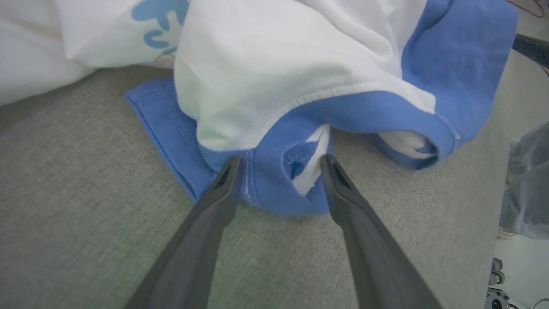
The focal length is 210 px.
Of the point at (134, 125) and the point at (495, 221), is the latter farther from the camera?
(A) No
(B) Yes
(B)
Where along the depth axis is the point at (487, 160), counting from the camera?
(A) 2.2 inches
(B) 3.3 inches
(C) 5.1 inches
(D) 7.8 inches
(D)
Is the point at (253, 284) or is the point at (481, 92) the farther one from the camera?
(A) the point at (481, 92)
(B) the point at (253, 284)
(A)
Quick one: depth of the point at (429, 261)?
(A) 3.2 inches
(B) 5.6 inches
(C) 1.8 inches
(B)
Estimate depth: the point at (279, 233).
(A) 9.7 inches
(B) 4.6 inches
(B)
